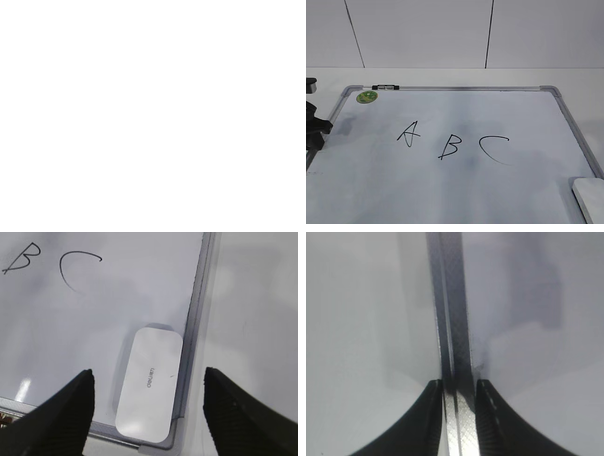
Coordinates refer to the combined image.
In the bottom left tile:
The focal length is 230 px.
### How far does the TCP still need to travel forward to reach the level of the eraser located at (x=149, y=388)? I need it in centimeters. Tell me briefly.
The approach-axis offset between the TCP and the eraser located at (x=149, y=388) is 11.1 cm.

